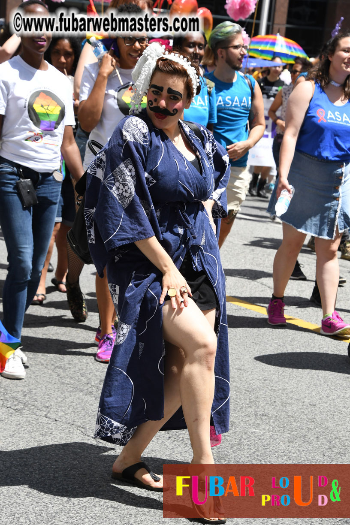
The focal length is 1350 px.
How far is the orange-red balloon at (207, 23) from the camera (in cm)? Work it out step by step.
Edges: (197, 9), (209, 38)
True span ≈ 30.8 cm
Span in pixels = √((209 − 197)² + (38 − 9)²) = 31 px
Distance from the camera = focal length × true span ÷ span in pixels = 1350 × 30.8 ÷ 31 = 1341.3 cm
